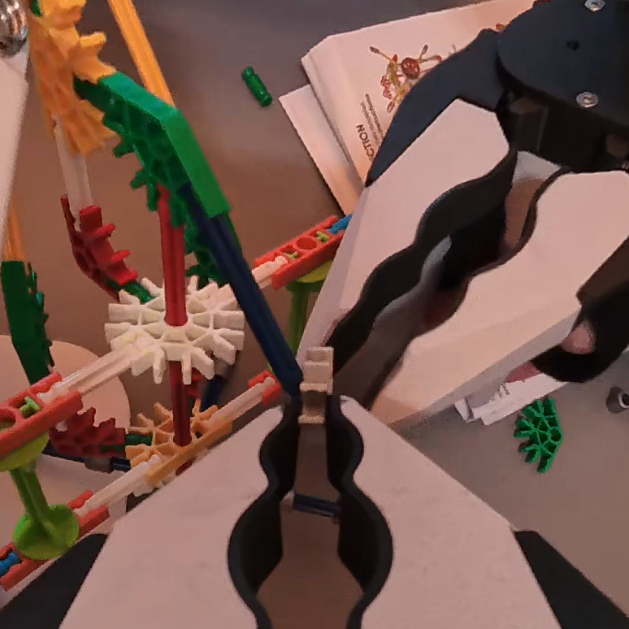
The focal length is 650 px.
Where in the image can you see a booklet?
(393,75)

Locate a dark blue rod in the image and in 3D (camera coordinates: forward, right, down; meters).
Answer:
[258, 302], at (0.149, -0.012, 0.000)

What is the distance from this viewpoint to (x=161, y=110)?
143mm

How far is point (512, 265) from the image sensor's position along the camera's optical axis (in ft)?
0.559

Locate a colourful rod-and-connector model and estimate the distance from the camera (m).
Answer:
[175, 327], 0.180 m

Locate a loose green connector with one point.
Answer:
(538,433)

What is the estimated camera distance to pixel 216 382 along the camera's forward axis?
27.0 centimetres

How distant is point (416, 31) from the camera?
1.174 feet

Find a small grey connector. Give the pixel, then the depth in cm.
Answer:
(317, 370), 14.8 cm
